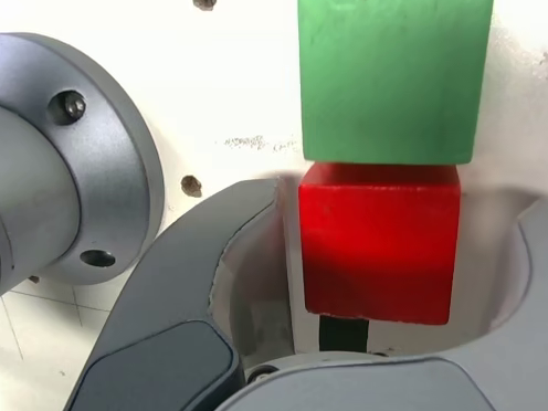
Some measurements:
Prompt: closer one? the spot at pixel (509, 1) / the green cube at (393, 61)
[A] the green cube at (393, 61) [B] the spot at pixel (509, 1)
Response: [A] the green cube at (393, 61)

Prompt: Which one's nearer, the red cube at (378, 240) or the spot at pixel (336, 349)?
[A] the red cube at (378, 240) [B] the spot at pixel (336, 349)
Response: [A] the red cube at (378, 240)

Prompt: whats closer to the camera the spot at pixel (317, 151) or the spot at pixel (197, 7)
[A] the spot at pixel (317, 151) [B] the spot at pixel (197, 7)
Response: [A] the spot at pixel (317, 151)

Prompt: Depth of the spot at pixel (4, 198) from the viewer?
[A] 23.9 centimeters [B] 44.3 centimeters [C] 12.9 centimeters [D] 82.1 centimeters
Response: [C] 12.9 centimeters

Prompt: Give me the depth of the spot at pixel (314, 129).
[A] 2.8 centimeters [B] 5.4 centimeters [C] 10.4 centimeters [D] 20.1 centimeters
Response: [C] 10.4 centimeters

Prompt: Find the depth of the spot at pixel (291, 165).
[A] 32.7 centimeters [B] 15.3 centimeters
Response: [B] 15.3 centimeters

